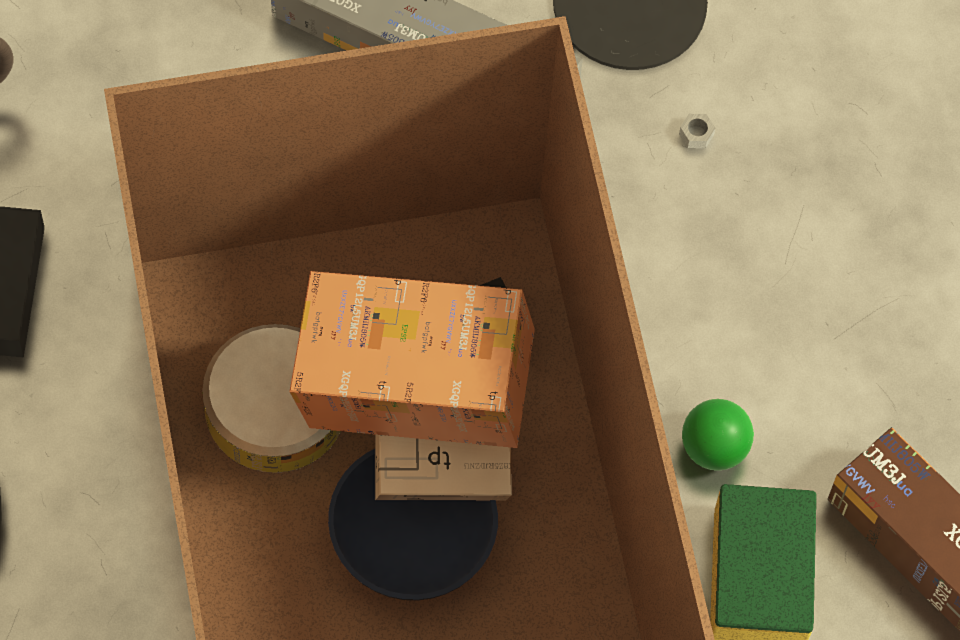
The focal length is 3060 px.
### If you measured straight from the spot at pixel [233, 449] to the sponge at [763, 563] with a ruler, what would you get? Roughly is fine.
0.3m.

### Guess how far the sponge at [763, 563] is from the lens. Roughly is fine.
1.8m.

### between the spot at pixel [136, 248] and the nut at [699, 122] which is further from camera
The nut at [699, 122].

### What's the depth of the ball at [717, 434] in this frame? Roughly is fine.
1.8m.

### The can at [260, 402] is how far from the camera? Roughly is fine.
1.8m.

